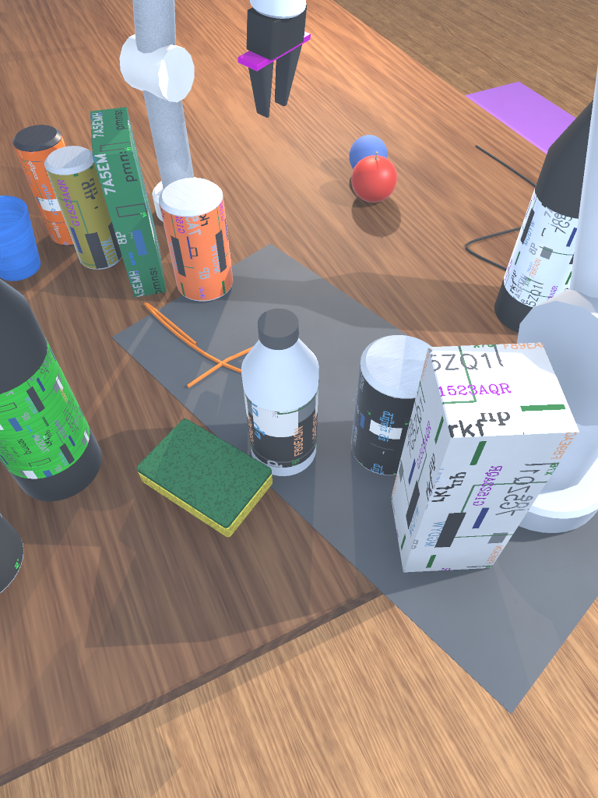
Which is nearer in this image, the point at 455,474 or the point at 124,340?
the point at 455,474

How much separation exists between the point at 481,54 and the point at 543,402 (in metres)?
2.964

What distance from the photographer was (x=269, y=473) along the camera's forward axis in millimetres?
515

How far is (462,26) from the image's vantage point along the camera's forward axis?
2936 mm

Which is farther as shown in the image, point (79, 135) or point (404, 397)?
point (79, 135)

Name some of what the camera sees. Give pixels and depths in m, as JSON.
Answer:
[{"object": "can", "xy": [83, 206], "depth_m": 0.647}, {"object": "sponge", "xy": [205, 476], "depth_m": 0.512}]

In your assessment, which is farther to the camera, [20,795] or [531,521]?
[20,795]

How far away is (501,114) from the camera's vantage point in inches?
63.59

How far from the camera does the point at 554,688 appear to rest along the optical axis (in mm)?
1083

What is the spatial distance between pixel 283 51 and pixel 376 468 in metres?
0.428

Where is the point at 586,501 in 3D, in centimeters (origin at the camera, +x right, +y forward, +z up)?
(23.6, 48.4, -8.4)

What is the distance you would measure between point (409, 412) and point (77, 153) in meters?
0.458

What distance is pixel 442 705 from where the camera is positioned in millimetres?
1066

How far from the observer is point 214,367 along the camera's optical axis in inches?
24.27

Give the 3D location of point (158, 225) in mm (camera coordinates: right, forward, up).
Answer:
(-185, 774, 228)

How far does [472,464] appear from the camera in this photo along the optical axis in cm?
35.3

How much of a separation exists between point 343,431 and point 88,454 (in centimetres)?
23.5

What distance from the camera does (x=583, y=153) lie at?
0.497 metres
